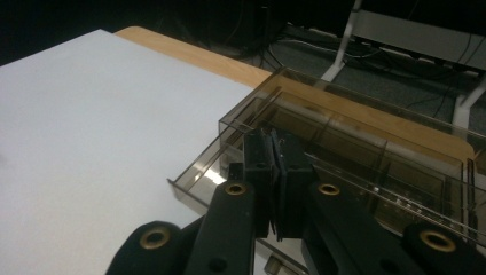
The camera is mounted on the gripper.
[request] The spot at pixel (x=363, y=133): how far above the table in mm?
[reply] 56
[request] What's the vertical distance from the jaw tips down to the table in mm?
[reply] 182
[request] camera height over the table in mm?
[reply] 267
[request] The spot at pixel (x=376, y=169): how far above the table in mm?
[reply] 38
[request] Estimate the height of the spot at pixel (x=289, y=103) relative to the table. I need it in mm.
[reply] 57
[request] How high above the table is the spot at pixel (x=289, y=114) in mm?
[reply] 46
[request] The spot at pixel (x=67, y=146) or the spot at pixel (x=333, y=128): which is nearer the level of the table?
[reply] spot at pixel (x=67, y=146)
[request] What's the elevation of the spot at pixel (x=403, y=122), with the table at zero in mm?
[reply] 89
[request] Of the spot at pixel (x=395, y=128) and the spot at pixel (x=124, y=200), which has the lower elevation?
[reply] spot at pixel (x=124, y=200)
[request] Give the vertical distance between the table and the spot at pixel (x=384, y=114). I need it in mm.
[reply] 90
